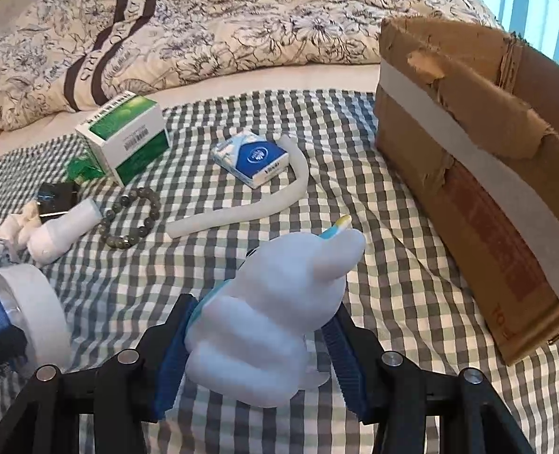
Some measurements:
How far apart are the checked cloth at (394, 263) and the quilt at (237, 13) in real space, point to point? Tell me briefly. Straight-line distance, the checked cloth at (394, 263) to the quilt at (237, 13): 60.0 cm.
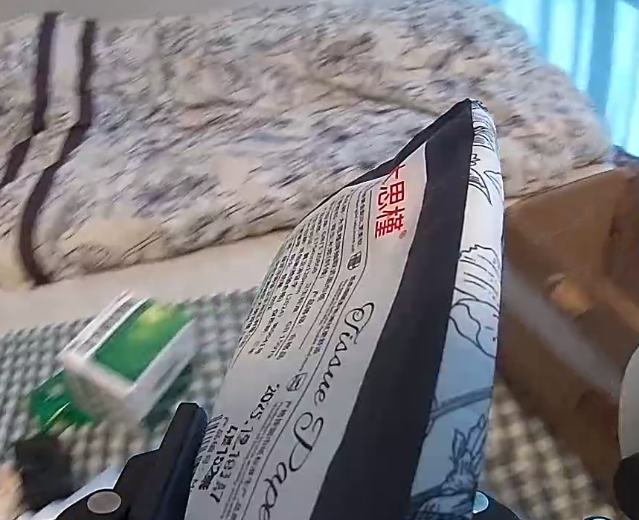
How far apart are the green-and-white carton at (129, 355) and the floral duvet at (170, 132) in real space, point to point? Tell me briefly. Straight-line distance, the green-and-white carton at (129, 355) to the floral duvet at (170, 132): 52.1 cm.
